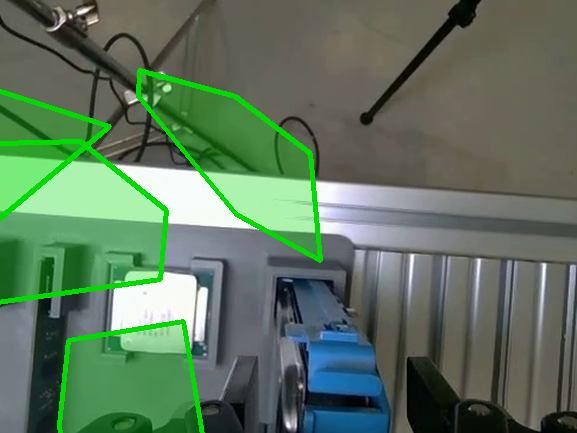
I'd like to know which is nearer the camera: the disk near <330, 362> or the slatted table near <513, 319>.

disk

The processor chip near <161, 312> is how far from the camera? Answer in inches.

9.7

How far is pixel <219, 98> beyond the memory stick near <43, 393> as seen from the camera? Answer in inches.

33.7

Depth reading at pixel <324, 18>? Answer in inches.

43.6

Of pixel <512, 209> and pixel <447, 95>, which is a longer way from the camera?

pixel <447, 95>

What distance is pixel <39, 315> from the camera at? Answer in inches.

9.2

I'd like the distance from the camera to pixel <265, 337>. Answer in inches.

10.2

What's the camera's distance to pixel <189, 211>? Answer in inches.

10.4

